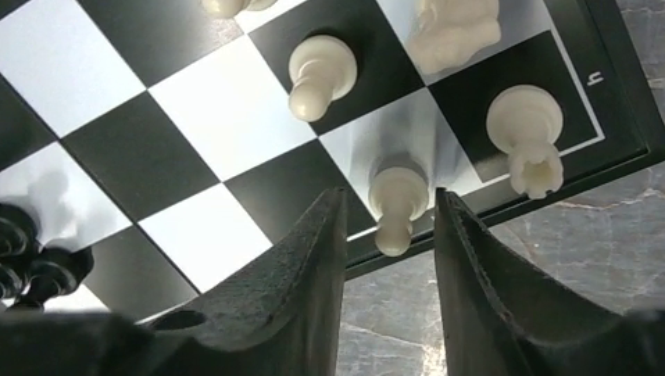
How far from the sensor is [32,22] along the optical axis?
0.150m

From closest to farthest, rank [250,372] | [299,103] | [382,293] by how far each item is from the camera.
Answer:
[250,372]
[299,103]
[382,293]

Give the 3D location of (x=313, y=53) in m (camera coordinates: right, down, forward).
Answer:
(-0.004, -0.031, 0.137)

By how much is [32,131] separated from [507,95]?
126 mm

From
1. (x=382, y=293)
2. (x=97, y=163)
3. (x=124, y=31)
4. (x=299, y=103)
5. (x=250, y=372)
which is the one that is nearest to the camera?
(x=250, y=372)

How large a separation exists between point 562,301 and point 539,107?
6.6 centimetres

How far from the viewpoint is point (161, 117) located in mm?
159

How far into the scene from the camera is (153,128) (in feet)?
0.532

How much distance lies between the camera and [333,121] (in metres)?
0.151

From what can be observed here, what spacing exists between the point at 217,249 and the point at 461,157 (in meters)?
0.078

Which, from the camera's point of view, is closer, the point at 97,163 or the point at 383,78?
the point at 383,78

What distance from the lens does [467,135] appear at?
14.7 cm

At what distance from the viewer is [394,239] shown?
14.9 cm

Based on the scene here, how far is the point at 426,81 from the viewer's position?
0.141 metres

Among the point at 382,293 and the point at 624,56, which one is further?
the point at 382,293

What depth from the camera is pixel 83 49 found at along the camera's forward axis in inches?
5.98

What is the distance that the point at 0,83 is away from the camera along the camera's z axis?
0.531ft

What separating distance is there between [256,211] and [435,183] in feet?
0.168

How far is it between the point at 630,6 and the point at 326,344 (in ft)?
0.352

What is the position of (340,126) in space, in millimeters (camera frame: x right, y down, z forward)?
(2, -16, 152)

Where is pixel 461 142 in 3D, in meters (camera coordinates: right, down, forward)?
(0.033, -0.012, 0.149)

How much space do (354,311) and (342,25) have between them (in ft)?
0.361

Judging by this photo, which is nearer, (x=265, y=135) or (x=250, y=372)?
(x=250, y=372)
